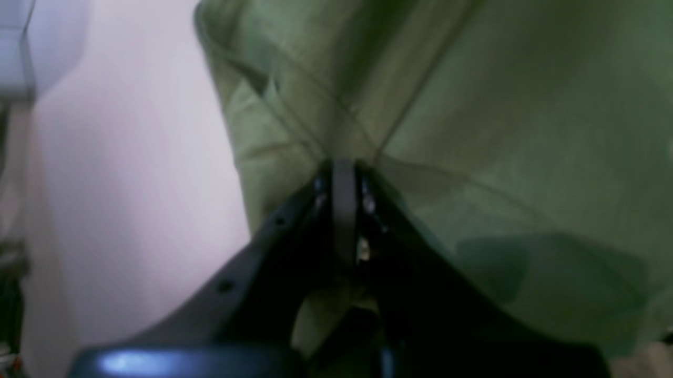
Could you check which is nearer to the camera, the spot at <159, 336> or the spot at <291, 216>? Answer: The spot at <159, 336>, by the look of it.
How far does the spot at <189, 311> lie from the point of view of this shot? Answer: Somewhere near 57 mm.
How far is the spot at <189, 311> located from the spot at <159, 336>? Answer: roughly 6 mm
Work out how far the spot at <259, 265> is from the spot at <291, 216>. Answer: roughly 23 mm
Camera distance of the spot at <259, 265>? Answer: I'd estimate 68 mm.
